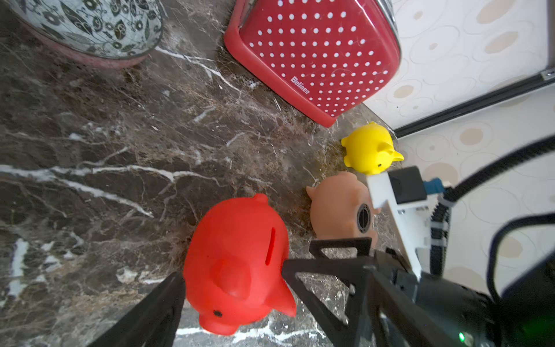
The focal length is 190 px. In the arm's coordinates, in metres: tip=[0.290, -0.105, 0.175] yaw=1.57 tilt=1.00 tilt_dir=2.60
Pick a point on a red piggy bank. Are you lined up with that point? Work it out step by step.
Red piggy bank: pixel (238, 253)
Going straight down, the gripper lands at: (213, 269)
Gap right in the image ≈ 0.017 m
Gap up in the image ≈ 0.010 m
Image right, in the arm's axes = (cos(yaw), sin(yaw)) = (cos(1.57), sin(1.57)) = (0.001, 1.000)
Image up, in the arm's axes = (-sin(yaw), cos(yaw)) = (-1.000, 0.001)
Move = gap right × image right + gap up × image up = 0.017 × (0.001, 1.000) + 0.010 × (-1.000, 0.001) = (-0.010, 0.017) m
Target = tip + move = (0.290, -0.105) + (-0.010, 0.017) = (0.280, -0.088) m
Distance to move = √((-0.010)² + 0.017²) = 0.01972 m
Lined up (within 0.02 m)? 0.01972 < 0.02, so yes
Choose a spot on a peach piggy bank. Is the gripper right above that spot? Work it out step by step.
Peach piggy bank: pixel (342, 210)
Going straight down, the gripper lands at: (213, 269)
Gap right in the image ≈ 0.203 m
Gap up in the image ≈ 0.064 m
Image right, in the arm's axes = (cos(yaw), sin(yaw)) = (cos(1.57), sin(1.57)) = (0.001, 1.000)
Image up, in the arm's axes = (-sin(yaw), cos(yaw)) = (-1.000, 0.001)
Move = gap right × image right + gap up × image up = 0.203 × (0.001, 1.000) + 0.064 × (-1.000, 0.001) = (-0.064, 0.203) m
Target = tip + move = (0.290, -0.105) + (-0.064, 0.203) = (0.226, 0.098) m
Distance to move = √((-0.064)² + 0.203²) = 0.213 m
Lined up (within 0.02 m)? 0.213 ≥ 0.02, so no
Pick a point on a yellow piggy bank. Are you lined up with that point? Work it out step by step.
Yellow piggy bank: pixel (371, 156)
Going straight down, the gripper lands at: (213, 269)
Gap right in the image ≈ 0.352 m
Gap up in the image ≈ 0.193 m
Image right, in the arm's axes = (cos(yaw), sin(yaw)) = (cos(1.57), sin(1.57)) = (0.001, 1.000)
Image up, in the arm's axes = (-sin(yaw), cos(yaw)) = (-1.000, 0.001)
Move = gap right × image right + gap up × image up = 0.352 × (0.001, 1.000) + 0.193 × (-1.000, 0.001) = (-0.193, 0.352) m
Target = tip + move = (0.290, -0.105) + (-0.193, 0.352) = (0.097, 0.247) m
Distance to move = √((-0.193)² + 0.352²) = 0.401 m
Lined up (within 0.02 m)? 0.401 ≥ 0.02, so no
